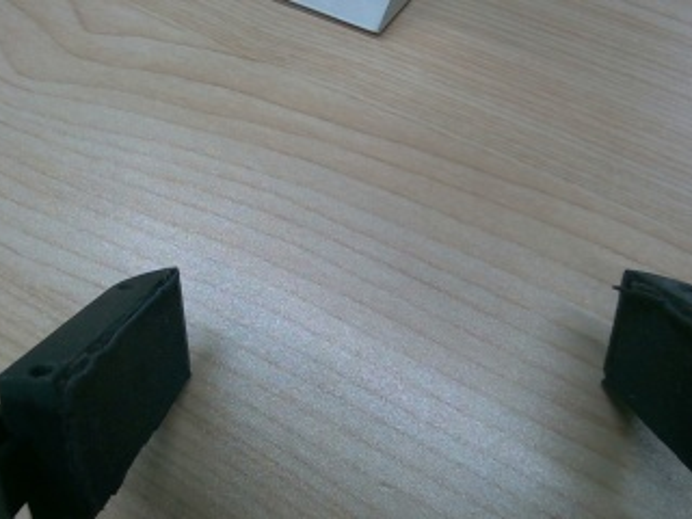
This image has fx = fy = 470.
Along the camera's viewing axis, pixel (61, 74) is 142 millimetres out.
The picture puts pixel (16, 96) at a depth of 138 millimetres.
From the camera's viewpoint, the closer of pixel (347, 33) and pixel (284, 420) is pixel (284, 420).
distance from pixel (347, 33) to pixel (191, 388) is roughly 113 millimetres
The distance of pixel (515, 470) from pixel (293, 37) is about 133 millimetres.
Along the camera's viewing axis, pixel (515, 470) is 91 millimetres out.
